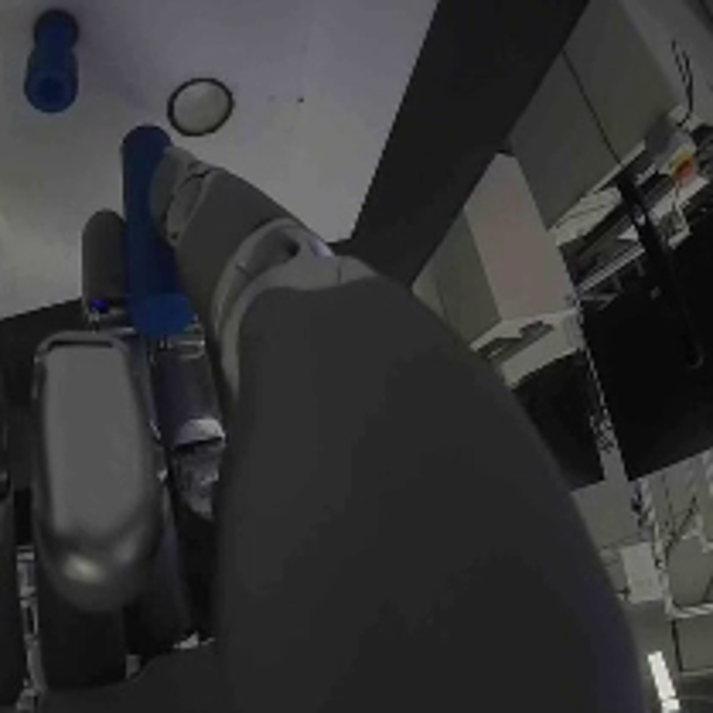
Prompt: Which is the closer of the two, the spot at pixel (673, 281) or the spot at pixel (571, 1)? Answer in JSON.
Response: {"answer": "spot at pixel (571, 1)"}

Prompt: Quick one: depth of the spot at pixel (383, 247)? In cm, please. Roughly is fine. Answer in JSON.
Response: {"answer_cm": 29}

Prompt: What is the distance between the camera and the spot at pixel (226, 39)? In cm, please. Roughly is fine. Answer in JSON.
Response: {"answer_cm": 12}

Prompt: What's the camera's distance to the spot at pixel (383, 148)? In cm, please. Roughly is fine. Answer in JSON.
Response: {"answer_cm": 20}

Prompt: distance camera the spot at pixel (537, 5)
In cm, please. Roughly is fine. Answer in JSON.
Response: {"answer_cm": 16}

Prompt: what depth is the spot at pixel (417, 76) at
In cm, please. Roughly is fine. Answer in JSON.
Response: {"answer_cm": 17}

